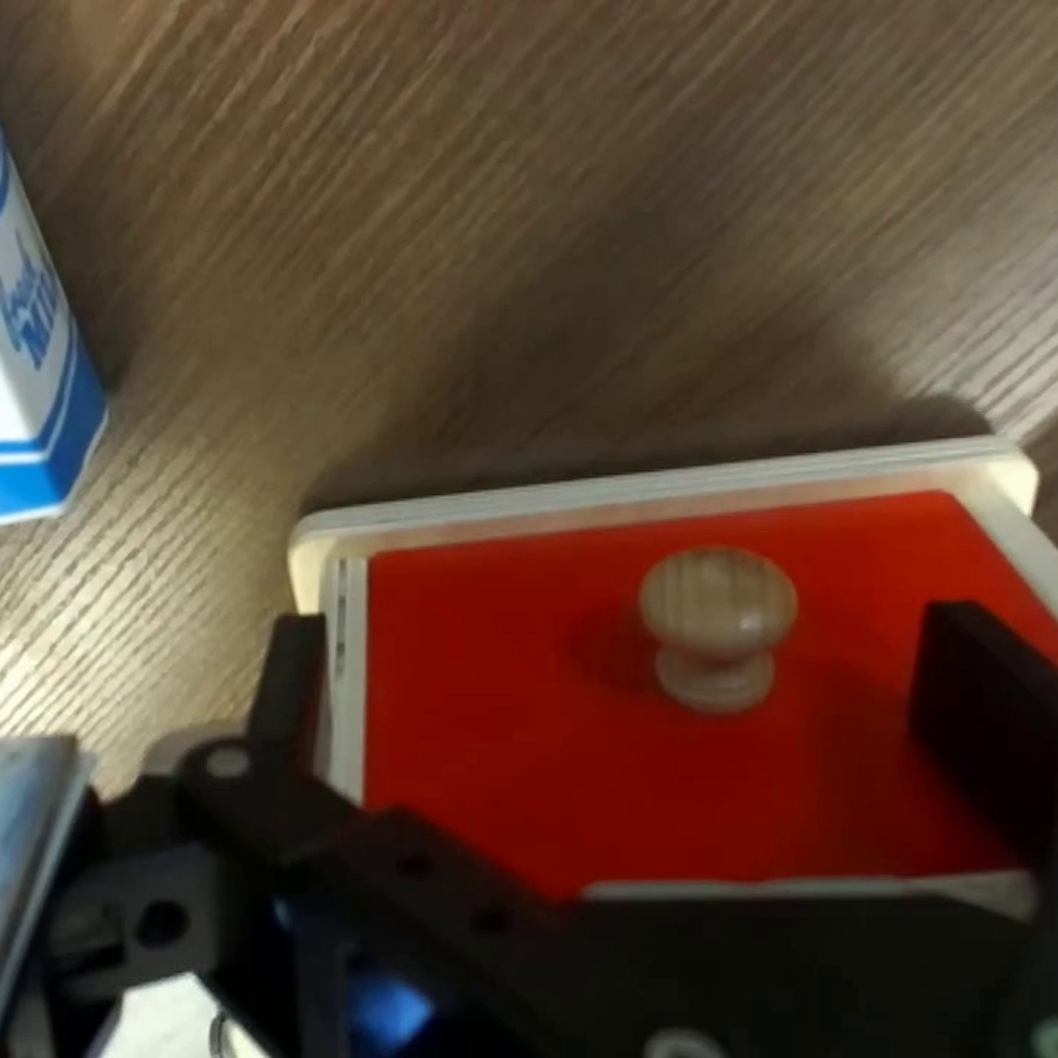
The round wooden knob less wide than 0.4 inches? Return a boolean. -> false
